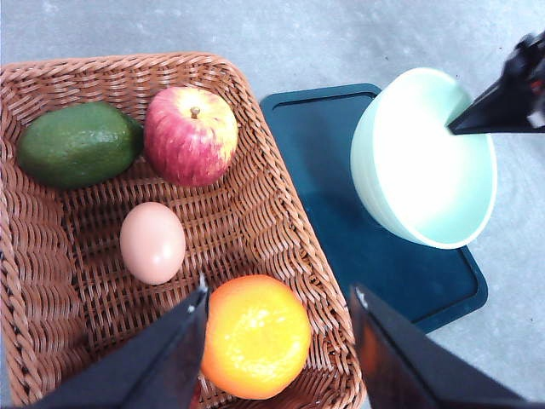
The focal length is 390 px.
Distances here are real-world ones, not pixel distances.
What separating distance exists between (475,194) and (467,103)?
0.079m

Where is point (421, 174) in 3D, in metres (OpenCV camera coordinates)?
(0.131, -0.028, 0.366)

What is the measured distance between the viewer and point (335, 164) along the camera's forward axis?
0.401m

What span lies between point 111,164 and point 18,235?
7.6cm

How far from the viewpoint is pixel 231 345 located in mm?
237

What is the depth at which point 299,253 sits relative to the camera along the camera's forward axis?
0.955 feet

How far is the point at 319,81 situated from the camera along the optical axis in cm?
44.7

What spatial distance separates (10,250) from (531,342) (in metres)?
0.451

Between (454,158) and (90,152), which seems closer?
(90,152)

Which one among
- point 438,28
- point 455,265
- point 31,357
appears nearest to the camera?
point 31,357

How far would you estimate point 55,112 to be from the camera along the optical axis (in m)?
0.266

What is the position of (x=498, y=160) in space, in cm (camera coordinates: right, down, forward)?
(27.0, -5.4, 48.8)

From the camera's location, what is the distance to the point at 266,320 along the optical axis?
0.246m

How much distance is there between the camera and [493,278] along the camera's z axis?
408mm

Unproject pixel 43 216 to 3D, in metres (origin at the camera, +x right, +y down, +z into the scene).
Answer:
(-0.165, 0.008, 0.267)

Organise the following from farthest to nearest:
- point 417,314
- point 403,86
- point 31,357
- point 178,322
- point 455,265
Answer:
point 455,265, point 417,314, point 403,86, point 31,357, point 178,322

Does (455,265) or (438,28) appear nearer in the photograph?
(455,265)

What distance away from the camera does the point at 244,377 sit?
23.5 cm

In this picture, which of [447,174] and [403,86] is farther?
[447,174]

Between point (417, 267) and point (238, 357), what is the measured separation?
0.709 ft

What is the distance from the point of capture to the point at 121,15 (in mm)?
397

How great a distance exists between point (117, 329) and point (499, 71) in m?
0.593

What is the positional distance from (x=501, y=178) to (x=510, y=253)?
0.099 m
